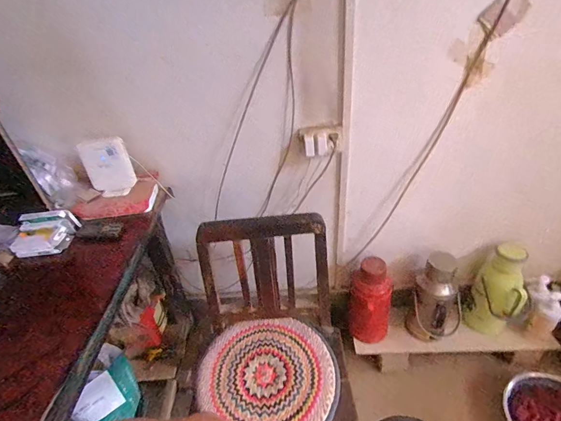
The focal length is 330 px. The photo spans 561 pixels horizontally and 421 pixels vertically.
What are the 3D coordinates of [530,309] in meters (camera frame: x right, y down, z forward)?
(0.938, 0.373, 1.292)

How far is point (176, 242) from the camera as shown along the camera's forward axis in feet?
3.880

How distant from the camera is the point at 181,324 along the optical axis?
4.489 ft

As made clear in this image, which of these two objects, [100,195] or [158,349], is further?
[158,349]

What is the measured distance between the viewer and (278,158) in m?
1.082

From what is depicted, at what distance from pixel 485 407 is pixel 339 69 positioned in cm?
134.0

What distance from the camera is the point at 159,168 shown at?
1066 millimetres

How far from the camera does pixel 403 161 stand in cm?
108.6

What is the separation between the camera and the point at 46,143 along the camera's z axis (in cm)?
88.1

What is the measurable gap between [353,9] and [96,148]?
0.765m

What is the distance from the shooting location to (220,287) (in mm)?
969

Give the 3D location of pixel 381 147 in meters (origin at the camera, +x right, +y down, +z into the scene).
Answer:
(0.316, -0.196, 1.052)

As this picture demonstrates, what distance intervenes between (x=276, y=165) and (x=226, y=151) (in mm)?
176

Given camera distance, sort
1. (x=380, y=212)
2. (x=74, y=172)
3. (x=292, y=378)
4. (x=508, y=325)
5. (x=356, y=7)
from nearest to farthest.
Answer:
(x=356, y=7) → (x=292, y=378) → (x=74, y=172) → (x=380, y=212) → (x=508, y=325)

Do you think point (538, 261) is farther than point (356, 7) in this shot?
Yes

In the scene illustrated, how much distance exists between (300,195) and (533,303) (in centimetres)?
98.1

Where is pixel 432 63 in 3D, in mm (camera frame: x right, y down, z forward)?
(403, -389, 897)

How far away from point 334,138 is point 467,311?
2.954 ft

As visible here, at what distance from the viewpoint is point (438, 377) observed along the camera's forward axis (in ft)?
4.531

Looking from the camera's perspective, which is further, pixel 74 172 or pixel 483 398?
pixel 483 398

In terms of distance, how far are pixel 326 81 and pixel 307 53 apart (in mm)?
90

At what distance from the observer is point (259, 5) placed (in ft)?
2.580

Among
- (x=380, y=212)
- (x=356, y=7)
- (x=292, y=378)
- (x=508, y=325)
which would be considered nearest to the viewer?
(x=356, y=7)
